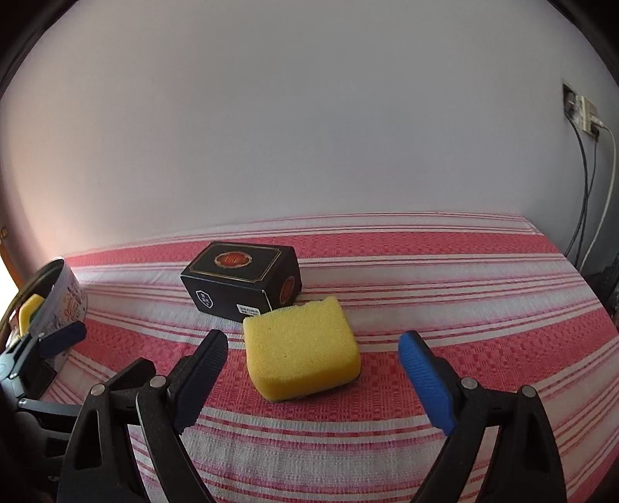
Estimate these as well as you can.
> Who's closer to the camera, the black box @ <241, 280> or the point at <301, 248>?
The black box @ <241, 280>.
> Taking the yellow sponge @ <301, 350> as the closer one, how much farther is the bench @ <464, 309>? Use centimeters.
About 4.4 cm.
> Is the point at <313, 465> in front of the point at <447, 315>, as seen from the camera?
Yes.
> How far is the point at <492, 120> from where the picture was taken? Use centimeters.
About 22.7 cm.
